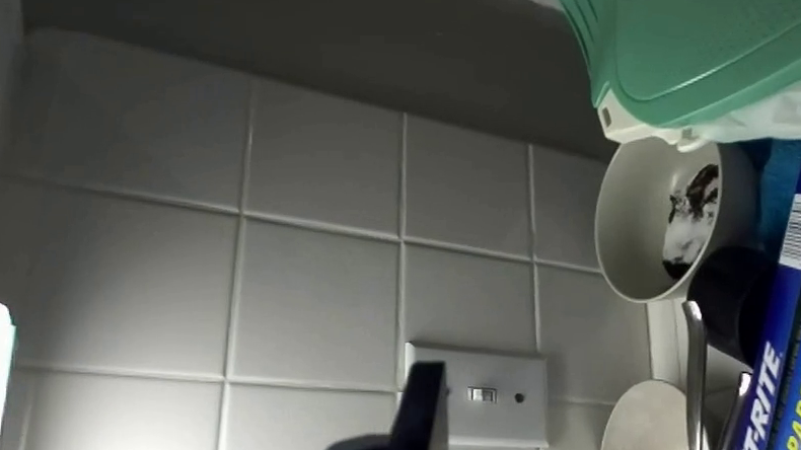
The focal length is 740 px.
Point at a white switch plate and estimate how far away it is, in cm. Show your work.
Location: (503, 422)
Opposite edges: (471, 444), (481, 351)
Size in the image = sqrt((481 - 471)**2 + (444 - 351)**2) = 94 px
Real size ~ 6.7 cm
Distance from the camera = focal length * real size / size in the image = 740 * 6.7 / 94 = 52.7 cm
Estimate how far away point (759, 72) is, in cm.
23.2
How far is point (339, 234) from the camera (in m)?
0.520
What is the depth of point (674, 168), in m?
0.605
